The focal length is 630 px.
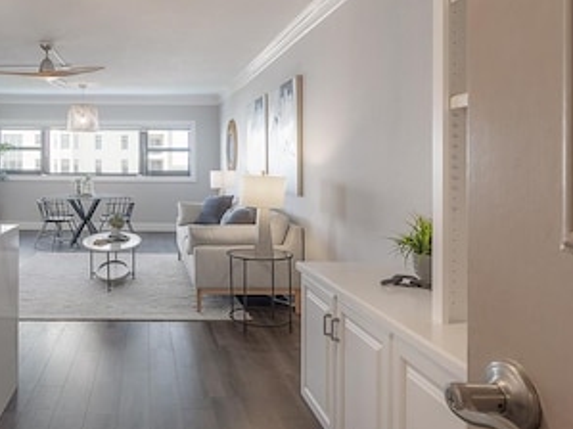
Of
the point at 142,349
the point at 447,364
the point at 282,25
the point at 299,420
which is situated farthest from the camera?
the point at 282,25

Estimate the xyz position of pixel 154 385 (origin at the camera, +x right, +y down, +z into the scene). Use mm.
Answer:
(-738, 949, 3460)

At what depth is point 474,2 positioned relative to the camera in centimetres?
81

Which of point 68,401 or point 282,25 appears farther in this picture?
point 282,25

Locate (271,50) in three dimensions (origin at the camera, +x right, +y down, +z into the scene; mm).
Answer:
(-176, -1684, 6507)

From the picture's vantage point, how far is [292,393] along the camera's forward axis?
3.48m

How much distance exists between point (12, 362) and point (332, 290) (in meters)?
1.78

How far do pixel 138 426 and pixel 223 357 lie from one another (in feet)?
3.77

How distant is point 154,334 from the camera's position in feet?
14.8

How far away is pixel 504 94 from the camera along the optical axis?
742 millimetres

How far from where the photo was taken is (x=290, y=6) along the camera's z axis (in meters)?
4.94

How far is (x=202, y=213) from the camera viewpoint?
7.87 metres

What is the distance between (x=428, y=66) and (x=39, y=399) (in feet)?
8.47

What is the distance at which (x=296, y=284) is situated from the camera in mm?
5254

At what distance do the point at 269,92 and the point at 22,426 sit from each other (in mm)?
4757

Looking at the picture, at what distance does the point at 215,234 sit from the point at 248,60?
8.74 feet

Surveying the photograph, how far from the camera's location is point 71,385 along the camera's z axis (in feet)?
11.1

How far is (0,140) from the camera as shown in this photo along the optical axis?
10.6m

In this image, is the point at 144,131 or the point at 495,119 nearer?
the point at 495,119

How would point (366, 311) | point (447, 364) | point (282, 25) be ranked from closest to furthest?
point (447, 364), point (366, 311), point (282, 25)

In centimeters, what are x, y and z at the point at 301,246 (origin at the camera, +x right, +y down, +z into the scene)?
(10, 26, 548)

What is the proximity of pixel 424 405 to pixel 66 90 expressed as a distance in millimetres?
9189

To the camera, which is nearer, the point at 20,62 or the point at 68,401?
the point at 68,401
